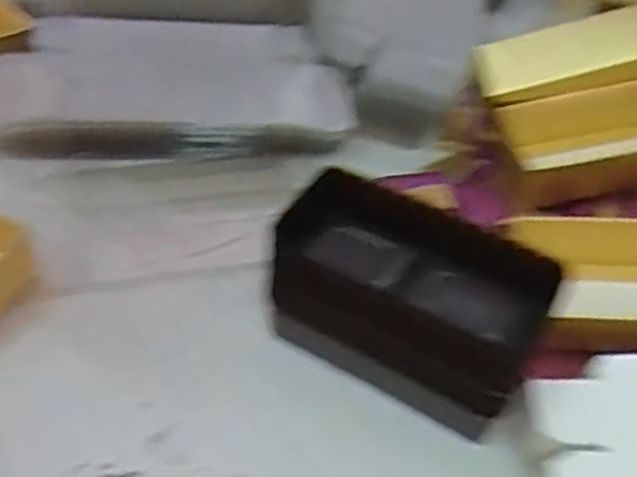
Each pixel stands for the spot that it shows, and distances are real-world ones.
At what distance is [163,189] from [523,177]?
0.196 m

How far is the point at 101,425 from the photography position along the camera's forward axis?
0.302 metres

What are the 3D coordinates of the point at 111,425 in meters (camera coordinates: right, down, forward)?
(-0.086, 0.078, 0.303)

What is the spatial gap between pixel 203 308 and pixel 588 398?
17.6 cm

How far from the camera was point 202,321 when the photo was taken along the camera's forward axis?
1.128ft

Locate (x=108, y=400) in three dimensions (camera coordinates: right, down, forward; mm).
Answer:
(-90, 69, 311)

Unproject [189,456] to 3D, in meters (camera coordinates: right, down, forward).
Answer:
(-0.052, 0.089, 0.296)

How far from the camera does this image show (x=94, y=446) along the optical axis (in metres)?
0.295

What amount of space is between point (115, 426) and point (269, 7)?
314 mm

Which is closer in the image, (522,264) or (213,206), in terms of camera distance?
(522,264)

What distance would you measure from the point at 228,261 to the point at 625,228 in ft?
0.646

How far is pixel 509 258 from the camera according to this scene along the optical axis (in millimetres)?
306

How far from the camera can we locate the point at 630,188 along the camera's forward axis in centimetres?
39.6

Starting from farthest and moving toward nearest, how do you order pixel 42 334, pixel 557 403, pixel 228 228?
1. pixel 228 228
2. pixel 42 334
3. pixel 557 403

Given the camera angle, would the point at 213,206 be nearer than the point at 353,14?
Yes

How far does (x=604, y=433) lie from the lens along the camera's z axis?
0.952ft

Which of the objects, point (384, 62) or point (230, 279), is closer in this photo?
point (230, 279)

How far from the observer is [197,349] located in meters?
0.333

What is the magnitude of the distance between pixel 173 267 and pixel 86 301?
0.044 m

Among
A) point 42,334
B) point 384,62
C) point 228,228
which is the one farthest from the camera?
point 384,62

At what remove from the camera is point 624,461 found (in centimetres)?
28.2

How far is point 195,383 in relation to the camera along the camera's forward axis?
0.321 metres

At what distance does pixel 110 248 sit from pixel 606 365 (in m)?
0.241
